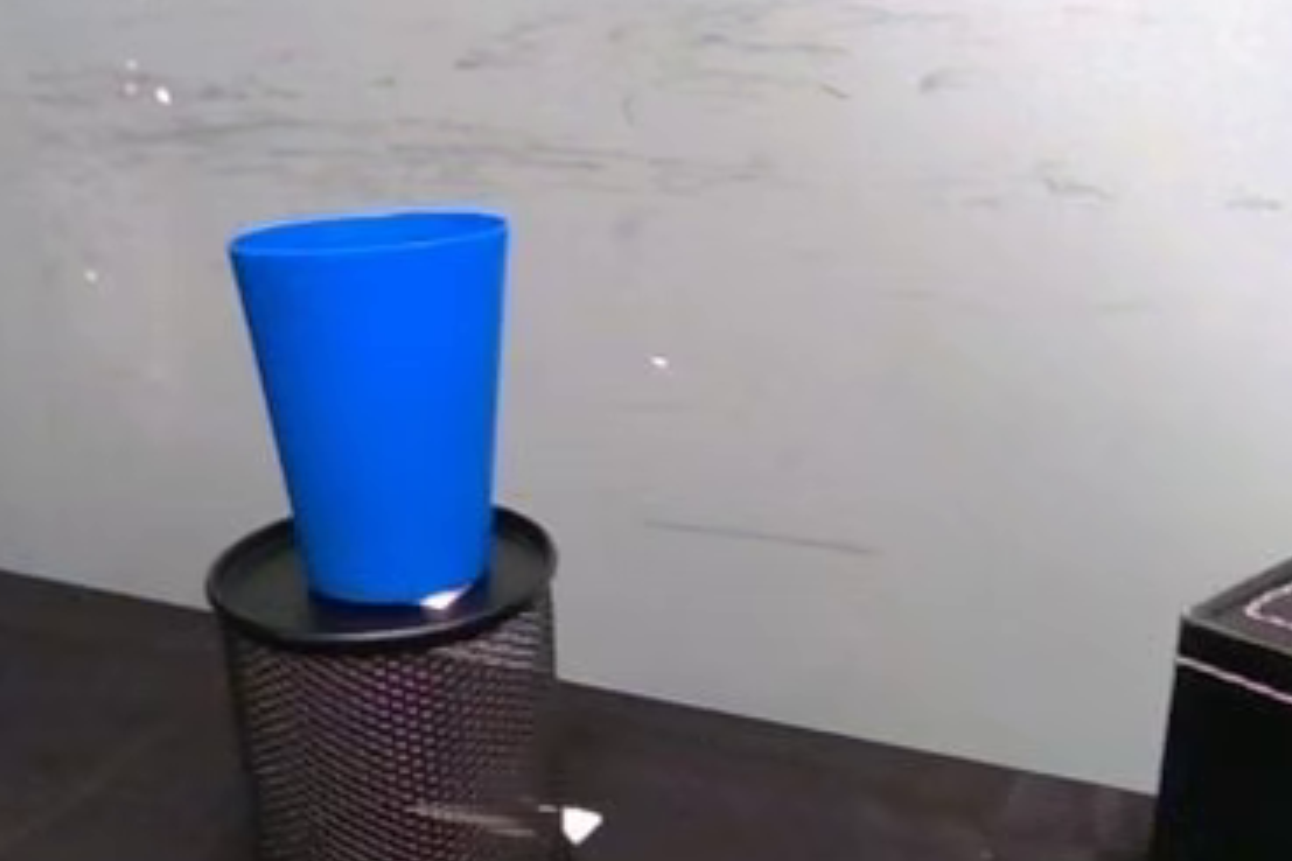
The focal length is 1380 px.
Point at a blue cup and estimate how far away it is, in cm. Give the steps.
Location: (383, 400)
Endpoints: (267, 409), (498, 409)
Apparent size = 498 - 267 = 231 px
Real size ≈ 5.2 cm
Depth = focal length × real size / apparent size = 1380 × 5.2 / 231 = 31.1 cm
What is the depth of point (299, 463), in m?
0.311
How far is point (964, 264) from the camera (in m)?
0.629
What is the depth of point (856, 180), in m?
0.641
